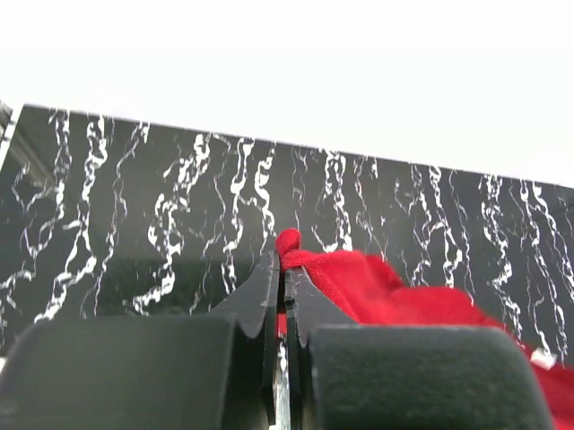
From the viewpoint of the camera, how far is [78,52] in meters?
0.439

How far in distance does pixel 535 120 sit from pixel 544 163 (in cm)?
18.2

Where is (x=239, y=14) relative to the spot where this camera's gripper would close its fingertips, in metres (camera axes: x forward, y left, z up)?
(0.235, 0.053, 0.245)

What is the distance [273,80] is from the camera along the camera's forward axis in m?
0.482

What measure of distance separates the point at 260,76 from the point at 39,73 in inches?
11.97

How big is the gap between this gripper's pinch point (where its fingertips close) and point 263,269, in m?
0.027

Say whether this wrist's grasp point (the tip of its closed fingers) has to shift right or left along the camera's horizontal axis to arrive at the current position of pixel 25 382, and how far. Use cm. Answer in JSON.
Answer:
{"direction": "left", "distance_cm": 2.2}

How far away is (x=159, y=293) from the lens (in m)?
0.486

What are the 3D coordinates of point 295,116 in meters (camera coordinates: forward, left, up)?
(0.561, -0.011, 0.163)

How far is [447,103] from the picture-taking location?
1.713 ft

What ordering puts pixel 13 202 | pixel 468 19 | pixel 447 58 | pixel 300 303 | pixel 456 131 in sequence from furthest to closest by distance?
pixel 456 131, pixel 13 202, pixel 447 58, pixel 468 19, pixel 300 303

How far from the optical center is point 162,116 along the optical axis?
56.3 cm

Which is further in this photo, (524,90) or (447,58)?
(524,90)

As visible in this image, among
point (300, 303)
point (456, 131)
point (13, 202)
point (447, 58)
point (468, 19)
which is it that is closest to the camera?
point (300, 303)

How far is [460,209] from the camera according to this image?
2.223 feet

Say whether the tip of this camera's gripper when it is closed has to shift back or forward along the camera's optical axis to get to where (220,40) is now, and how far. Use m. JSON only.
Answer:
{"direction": "forward", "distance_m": 0.269}

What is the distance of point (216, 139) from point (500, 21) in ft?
1.394

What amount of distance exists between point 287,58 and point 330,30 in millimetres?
67

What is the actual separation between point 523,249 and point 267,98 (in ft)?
1.877

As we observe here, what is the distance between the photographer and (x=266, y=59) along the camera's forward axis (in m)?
0.446

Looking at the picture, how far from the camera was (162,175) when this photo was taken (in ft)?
1.801

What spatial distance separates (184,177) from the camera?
55.6 cm

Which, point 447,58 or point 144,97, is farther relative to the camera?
point 144,97

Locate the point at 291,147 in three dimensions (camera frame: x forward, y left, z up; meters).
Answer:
(0.630, -0.006, 0.128)

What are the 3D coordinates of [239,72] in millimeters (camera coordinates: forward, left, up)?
(468, 66, 197)

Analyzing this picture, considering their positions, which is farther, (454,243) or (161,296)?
(454,243)

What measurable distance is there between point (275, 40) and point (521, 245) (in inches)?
23.94
